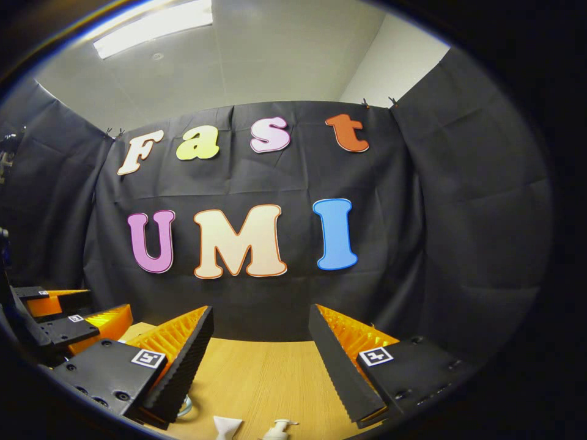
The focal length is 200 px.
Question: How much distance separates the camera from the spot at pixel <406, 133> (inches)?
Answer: 35.1

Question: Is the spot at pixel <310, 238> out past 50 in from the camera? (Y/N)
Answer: N

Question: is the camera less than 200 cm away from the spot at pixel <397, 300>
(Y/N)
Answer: Y

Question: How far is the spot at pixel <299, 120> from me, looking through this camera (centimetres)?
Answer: 94.7

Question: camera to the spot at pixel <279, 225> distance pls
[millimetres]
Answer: 802

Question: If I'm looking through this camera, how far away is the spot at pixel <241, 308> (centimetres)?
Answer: 71.4

